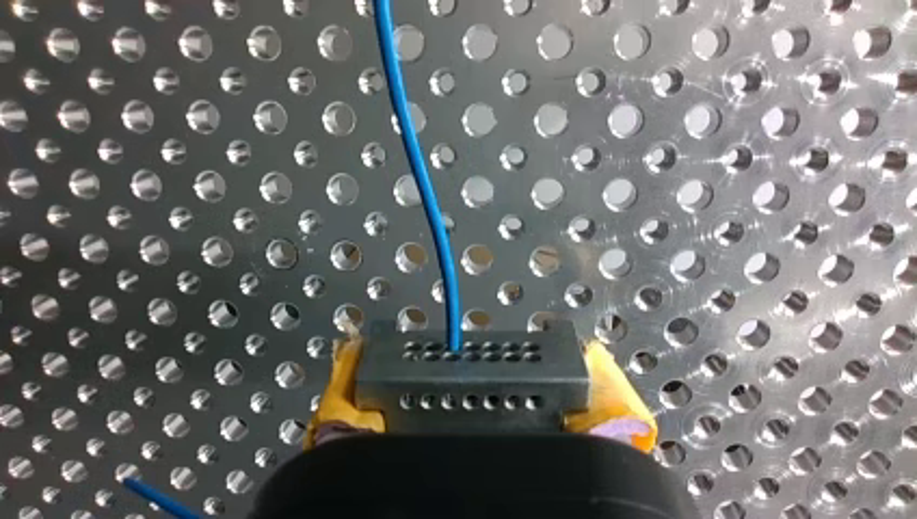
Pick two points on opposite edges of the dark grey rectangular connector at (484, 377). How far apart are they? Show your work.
Actual size ~ 4.4 cm
Opposite edges: (357, 377), (587, 377)
Size in the image = 587 - 357 = 230 px
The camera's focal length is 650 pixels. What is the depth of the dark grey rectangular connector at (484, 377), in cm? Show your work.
Distance from the camera = focal length * actual size / size in the image = 650 * 4.4 / 230 = 12.4 cm
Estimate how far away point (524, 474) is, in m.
0.084
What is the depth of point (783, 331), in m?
0.189
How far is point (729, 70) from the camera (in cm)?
17.2
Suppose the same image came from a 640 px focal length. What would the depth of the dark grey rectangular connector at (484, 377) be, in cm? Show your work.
Distance from the camera = focal length * actual size / size in the image = 640 * 4.4 / 230 = 12.2 cm
